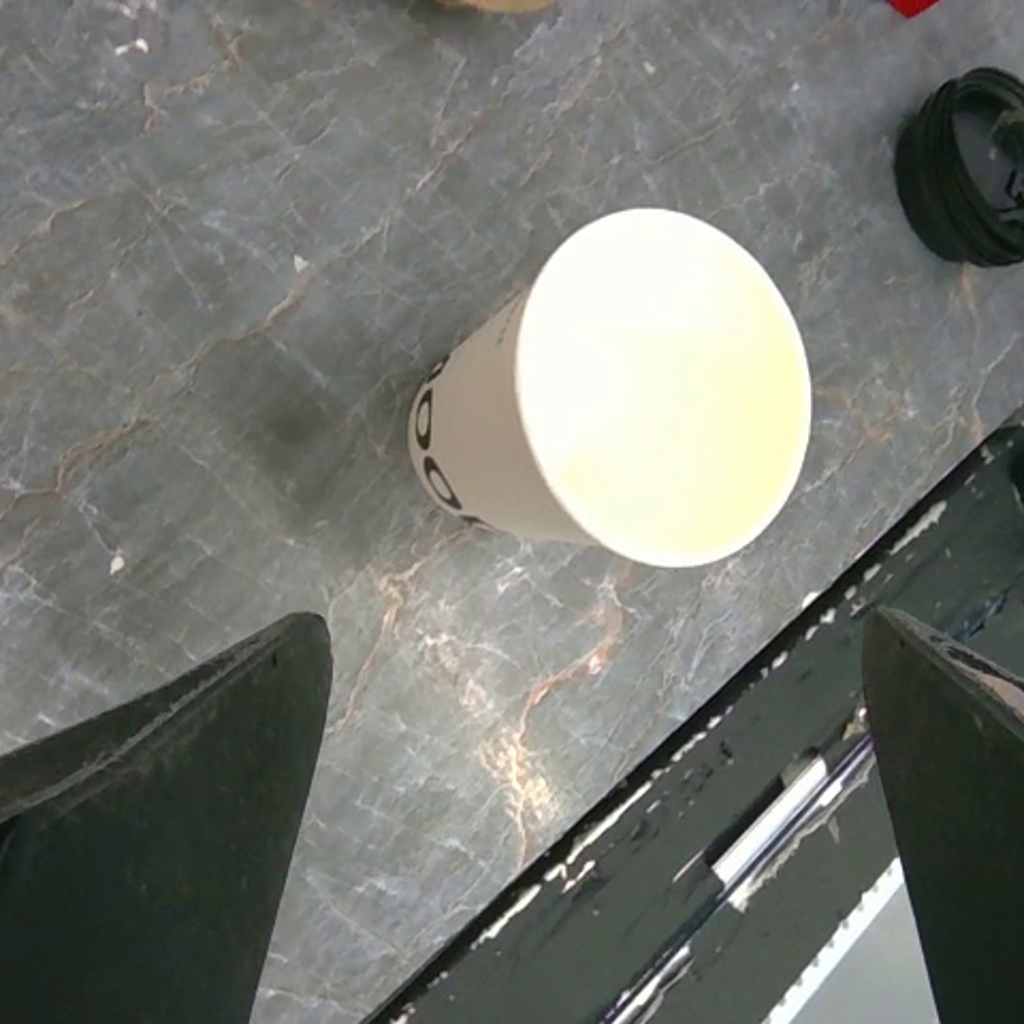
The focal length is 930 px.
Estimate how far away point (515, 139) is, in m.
0.33
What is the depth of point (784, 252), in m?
0.40
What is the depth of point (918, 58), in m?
0.45
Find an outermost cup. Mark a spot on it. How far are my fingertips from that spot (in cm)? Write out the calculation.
Where the fingertips would meet: at (591, 630), depth: about 14.9 cm
Outermost cup: at (611, 414), depth: about 22.4 cm
Ahead = object depth - fingertip depth = 22.4 - 14.9 = 7.5 cm
Right of the fingertips: about 0.4 cm
Down from the fingertips: about -4.3 cm
Distance = sqrt(ahead^2 + right^2 + down^2) = sqrt(7.5^2 + 0.4^2 + (-4.3)^2) = 8.7 cm
